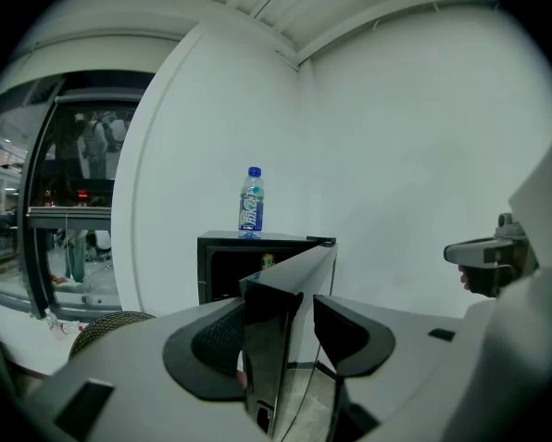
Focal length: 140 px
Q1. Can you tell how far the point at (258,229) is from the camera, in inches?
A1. Roughly 15.9 in

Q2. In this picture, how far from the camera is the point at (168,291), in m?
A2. Roughly 0.509 m

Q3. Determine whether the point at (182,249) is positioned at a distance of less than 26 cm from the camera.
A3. No

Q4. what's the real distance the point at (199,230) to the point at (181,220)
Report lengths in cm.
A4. Roughly 9.3 cm

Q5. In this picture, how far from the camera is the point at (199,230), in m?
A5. Roughly 0.605 m

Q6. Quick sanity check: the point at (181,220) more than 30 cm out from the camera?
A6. Yes

